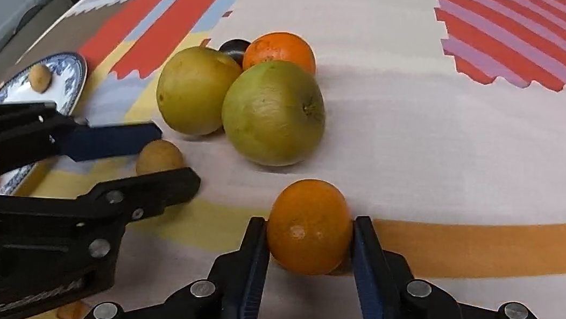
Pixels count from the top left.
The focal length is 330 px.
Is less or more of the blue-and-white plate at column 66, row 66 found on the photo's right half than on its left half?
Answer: less
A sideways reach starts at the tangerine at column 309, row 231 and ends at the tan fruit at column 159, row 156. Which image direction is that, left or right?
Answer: left
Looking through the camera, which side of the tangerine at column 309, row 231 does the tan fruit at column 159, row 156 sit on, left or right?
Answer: left
